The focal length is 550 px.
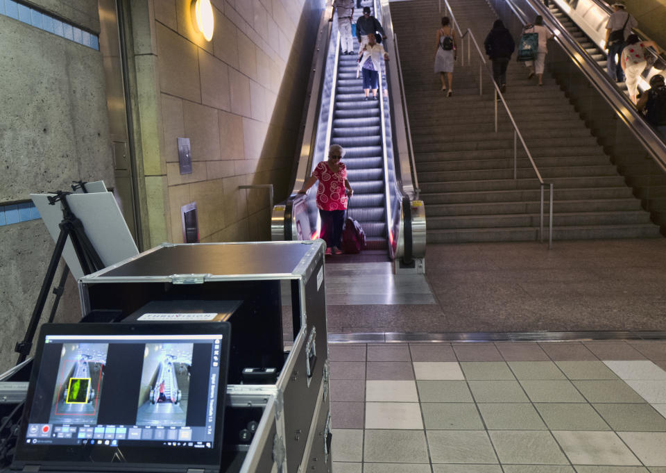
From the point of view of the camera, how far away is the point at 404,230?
5707 mm

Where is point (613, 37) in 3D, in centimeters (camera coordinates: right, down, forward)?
(466, -330, 916)

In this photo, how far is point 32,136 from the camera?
288cm

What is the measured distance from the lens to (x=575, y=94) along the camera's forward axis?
9891mm

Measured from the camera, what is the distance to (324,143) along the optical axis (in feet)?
30.2

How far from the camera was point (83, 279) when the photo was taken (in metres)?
1.62

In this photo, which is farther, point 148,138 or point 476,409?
point 148,138

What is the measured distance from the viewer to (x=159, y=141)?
4180 millimetres

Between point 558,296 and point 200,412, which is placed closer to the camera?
point 200,412

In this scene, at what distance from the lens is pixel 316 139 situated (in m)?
8.79

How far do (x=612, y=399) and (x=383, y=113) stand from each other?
7.01 meters

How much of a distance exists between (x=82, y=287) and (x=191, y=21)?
13.2 feet

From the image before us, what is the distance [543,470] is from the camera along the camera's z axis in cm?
241

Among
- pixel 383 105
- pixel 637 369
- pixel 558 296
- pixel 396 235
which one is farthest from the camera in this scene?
pixel 383 105

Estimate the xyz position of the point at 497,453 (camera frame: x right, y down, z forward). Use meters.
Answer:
(0.77, 1.01, 2.56)

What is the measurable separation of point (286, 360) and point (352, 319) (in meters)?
3.11

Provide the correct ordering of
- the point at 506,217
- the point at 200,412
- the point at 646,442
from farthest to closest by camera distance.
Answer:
1. the point at 506,217
2. the point at 646,442
3. the point at 200,412

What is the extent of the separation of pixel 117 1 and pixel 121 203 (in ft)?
4.78

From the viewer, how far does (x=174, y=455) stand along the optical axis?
1173 millimetres

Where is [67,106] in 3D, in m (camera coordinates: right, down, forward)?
(-1.56, -0.76, 3.24)

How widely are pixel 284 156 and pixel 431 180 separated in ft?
8.27

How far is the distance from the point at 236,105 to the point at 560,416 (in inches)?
194

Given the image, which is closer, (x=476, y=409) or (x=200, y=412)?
(x=200, y=412)
